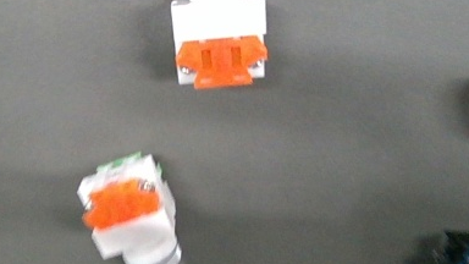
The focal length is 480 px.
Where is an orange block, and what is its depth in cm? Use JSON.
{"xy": [220, 61], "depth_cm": 19.5}
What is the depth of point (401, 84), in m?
0.228
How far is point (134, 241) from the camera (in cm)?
22.9
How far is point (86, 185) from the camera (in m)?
0.227
